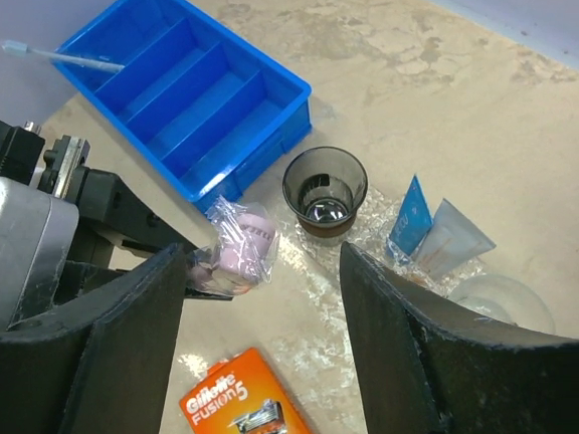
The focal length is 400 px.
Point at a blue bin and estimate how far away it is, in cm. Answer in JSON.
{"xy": [204, 104], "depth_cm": 58.4}
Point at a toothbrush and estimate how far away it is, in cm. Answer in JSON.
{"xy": [12, 47], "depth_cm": 52.5}
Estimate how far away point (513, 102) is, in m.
0.505
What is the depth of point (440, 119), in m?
0.514
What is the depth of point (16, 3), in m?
0.534
